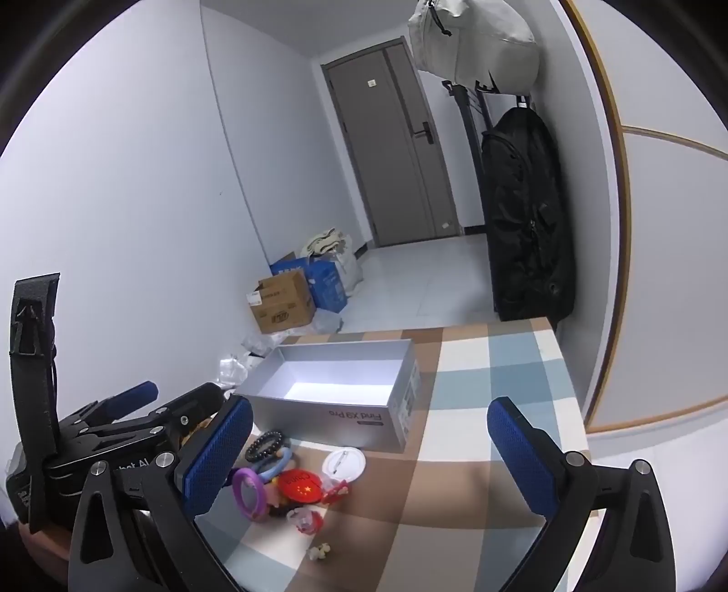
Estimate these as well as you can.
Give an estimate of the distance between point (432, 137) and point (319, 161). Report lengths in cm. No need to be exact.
100
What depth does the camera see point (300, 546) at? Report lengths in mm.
162
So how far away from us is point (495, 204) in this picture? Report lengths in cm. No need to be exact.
45
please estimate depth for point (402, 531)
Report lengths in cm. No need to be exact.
16
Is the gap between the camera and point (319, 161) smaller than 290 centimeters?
yes
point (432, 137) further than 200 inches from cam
no
